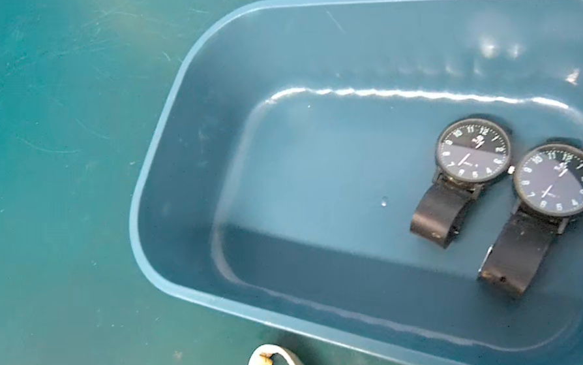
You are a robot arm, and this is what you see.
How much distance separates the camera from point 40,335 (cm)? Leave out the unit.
32.2
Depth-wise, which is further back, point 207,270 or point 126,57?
point 126,57
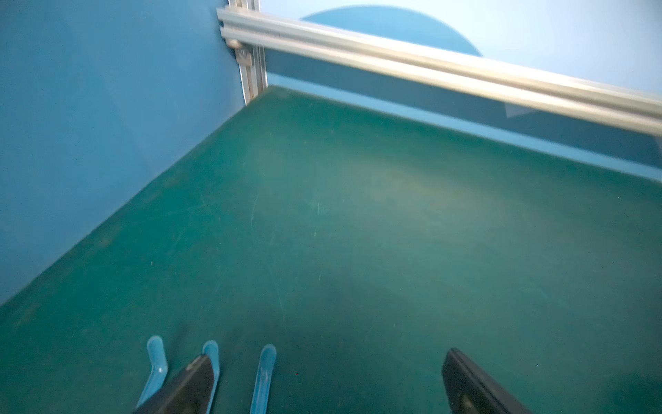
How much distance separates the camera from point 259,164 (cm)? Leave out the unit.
27.5
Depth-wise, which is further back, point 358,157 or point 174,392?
point 358,157
